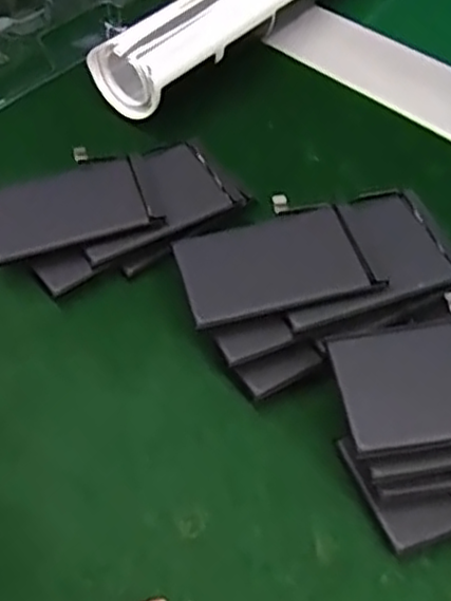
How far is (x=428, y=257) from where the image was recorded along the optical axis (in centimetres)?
24.0

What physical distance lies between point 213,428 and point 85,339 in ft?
0.167

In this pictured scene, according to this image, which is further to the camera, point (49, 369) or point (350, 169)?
point (350, 169)

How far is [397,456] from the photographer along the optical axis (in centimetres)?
19.5

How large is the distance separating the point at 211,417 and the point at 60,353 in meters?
0.053

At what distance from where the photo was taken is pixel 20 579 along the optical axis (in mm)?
205

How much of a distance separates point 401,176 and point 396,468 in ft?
0.456

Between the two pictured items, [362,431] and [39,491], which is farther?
[39,491]

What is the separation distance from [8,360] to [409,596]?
0.131m

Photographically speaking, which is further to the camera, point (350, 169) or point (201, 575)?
point (350, 169)

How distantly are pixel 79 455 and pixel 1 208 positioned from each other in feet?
0.298

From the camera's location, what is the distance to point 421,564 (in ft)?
0.679

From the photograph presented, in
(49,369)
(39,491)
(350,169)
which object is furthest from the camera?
(350,169)

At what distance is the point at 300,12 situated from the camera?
1.140 feet

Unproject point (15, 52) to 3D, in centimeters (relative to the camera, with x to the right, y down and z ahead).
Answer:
(-9.3, -11.0, 32.3)

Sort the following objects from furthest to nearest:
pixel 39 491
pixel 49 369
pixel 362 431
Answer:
pixel 49 369, pixel 39 491, pixel 362 431

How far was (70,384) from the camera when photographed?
23.5cm

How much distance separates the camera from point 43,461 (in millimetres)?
222

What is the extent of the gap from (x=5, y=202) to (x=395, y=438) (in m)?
0.149

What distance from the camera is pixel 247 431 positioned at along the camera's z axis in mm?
228

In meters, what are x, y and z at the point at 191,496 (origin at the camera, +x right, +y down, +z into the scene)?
(-0.010, 0.054, 0.215)

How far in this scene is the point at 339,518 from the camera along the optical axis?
21.4 centimetres

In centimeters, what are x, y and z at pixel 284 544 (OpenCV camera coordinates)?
(1.5, 6.3, 20.9)
